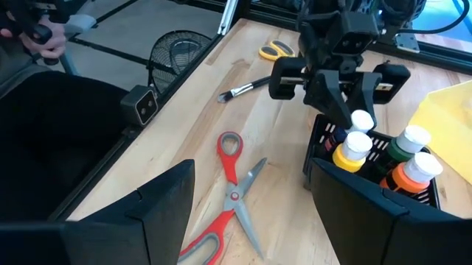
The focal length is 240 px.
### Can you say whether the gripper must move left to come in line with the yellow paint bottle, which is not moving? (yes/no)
No.

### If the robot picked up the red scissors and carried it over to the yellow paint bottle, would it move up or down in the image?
Up.

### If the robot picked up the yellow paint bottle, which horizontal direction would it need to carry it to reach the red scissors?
Left.

